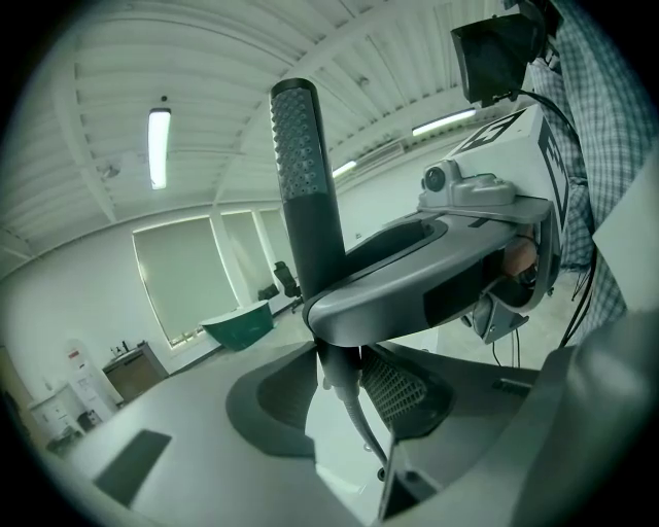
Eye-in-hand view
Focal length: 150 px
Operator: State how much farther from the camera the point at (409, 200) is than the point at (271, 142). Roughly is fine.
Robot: 1.5 m.
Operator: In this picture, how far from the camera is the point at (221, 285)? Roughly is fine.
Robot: 2.8 m.
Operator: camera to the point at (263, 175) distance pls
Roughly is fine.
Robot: 2.8 m.
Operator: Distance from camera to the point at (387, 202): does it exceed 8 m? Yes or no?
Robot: No.
